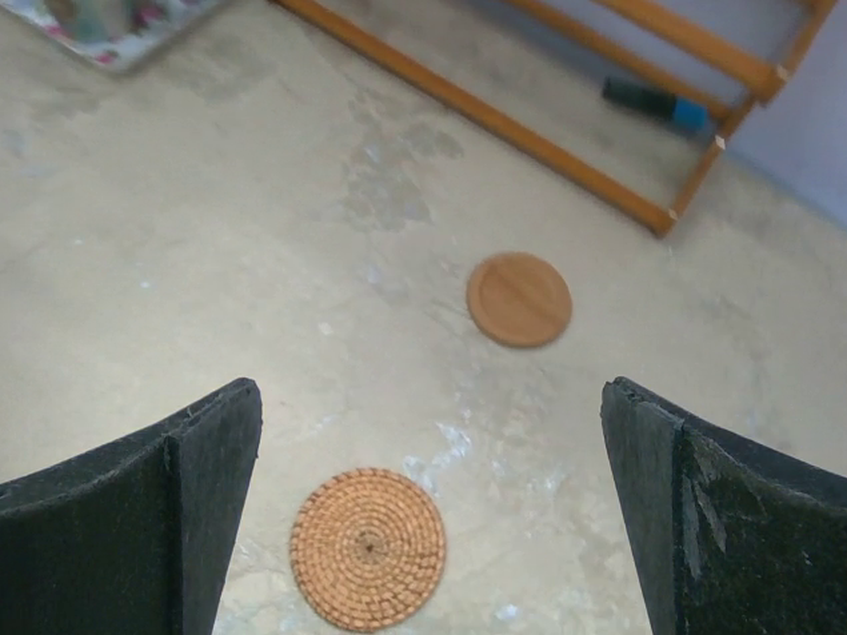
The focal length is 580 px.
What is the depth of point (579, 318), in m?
0.503
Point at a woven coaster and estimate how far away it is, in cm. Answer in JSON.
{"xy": [368, 546], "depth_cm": 40.4}
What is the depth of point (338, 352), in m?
0.463
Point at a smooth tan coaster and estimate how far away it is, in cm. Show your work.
Location: (516, 299)
Edge pixels: (466, 299), (571, 299)
Span in pixels = 571 - 466 = 105 px
Real span: about 9.2 cm
Depth = focal length * real span / span in pixels = 580 * 9.2 / 105 = 50.8 cm
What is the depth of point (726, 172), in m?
0.595
